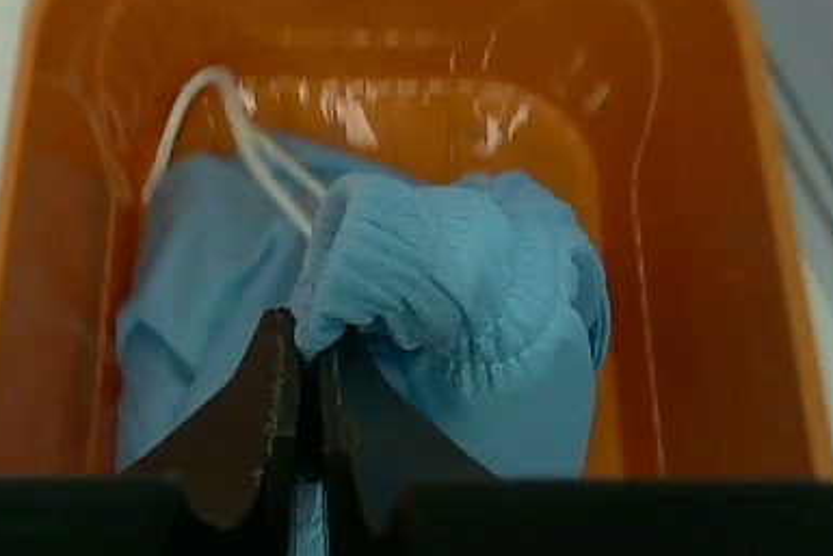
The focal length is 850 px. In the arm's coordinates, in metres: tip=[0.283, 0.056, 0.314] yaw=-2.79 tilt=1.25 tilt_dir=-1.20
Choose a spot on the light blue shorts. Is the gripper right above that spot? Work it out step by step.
Light blue shorts: pixel (453, 262)
Spot straight below the gripper: (310, 333)
Error right in the image ≈ 0.023 m
Error up in the image ≈ 0.004 m
Image right, in the arm's axes = (cos(yaw), sin(yaw)) = (cos(-2.79), sin(-2.79)) = (-0.939, -0.344)
Image up, in the arm's axes = (-sin(yaw), cos(yaw)) = (0.344, -0.939)
Move = error right × image right + error up × image up = 0.023 × (-0.939, -0.344) + 0.004 × (0.344, -0.939) = (-0.020, -0.012) m
Target = tip + move = (0.283, 0.056) + (-0.020, -0.012) = (0.263, 0.044) m
Length of the move = √((-0.020)² + (-0.012)²) = 0.023 m
Lined up (within 0.02 m)? 0.023 ≥ 0.02, so no
